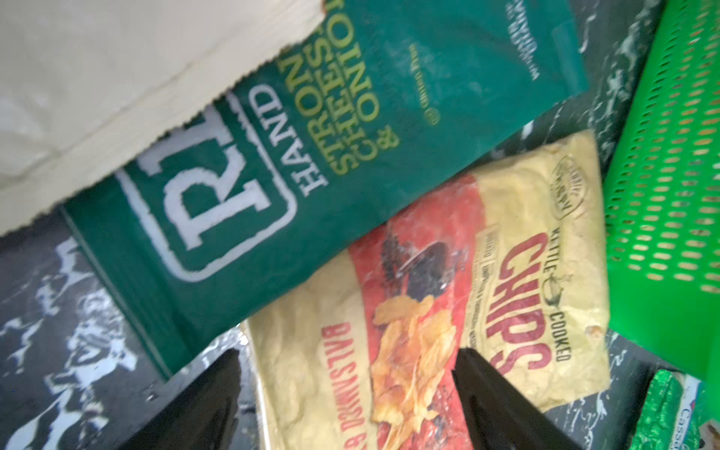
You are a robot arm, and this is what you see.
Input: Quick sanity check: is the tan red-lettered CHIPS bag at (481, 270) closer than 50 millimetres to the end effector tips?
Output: No
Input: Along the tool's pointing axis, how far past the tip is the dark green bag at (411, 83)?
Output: 78 millimetres
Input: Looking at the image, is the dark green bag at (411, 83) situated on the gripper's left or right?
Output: Right
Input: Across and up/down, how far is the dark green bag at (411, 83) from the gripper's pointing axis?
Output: 29 millimetres to the right and 88 millimetres up
